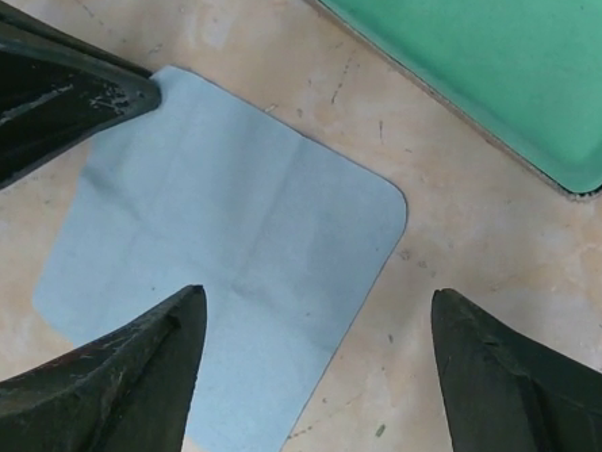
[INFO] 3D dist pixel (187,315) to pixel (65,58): 11.1 centimetres
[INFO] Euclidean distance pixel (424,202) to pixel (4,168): 15.4 centimetres
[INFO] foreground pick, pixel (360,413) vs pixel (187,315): pixel (187,315)
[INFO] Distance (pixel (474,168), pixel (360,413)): 9.9 centimetres
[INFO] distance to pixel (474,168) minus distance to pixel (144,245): -5.2 centimetres
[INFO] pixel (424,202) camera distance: 18.7 centimetres
